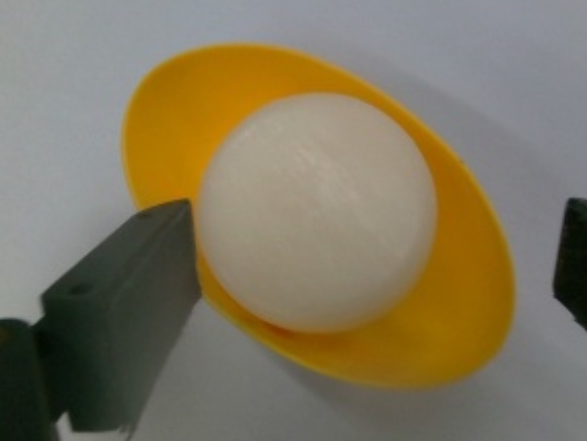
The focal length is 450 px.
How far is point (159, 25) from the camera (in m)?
0.214
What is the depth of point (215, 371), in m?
0.170
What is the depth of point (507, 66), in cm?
18.9
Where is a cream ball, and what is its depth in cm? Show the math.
Pixel: (316, 202)
Edges: (234, 298), (401, 130)
Apparent size = √((401 − 234)² + (298 − 130)²) = 237 px
Physical size ≈ 6.5 cm
Distance from the camera = focal length × physical size / apparent size = 450 × 6.5 / 237 = 12.3 cm
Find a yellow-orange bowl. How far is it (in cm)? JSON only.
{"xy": [437, 336], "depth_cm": 12.4}
